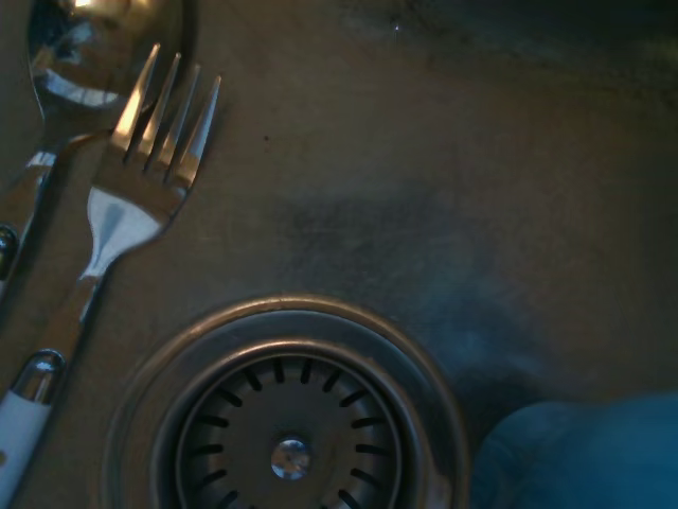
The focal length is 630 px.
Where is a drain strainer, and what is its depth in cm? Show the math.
Location: (295, 432)
Edge pixels: (183, 432), (396, 432)
Size in the image = 396 − 183 = 213 px
Actual size ≈ 7.2 cm
Depth = focal length × actual size ÷ size in the image = 630 × 7.2 ÷ 213 = 21.3 cm
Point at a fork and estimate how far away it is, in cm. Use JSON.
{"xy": [140, 190], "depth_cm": 20.6}
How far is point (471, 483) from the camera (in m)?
0.218
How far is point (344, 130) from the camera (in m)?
0.213
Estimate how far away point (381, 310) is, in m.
0.216
